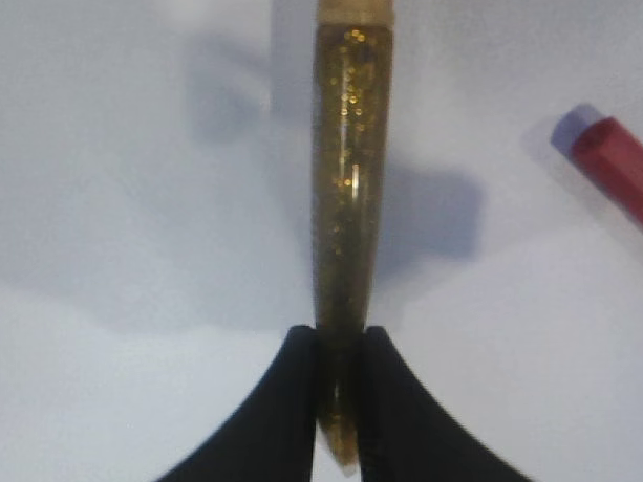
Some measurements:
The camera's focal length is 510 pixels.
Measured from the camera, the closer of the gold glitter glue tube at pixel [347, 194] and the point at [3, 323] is the gold glitter glue tube at pixel [347, 194].
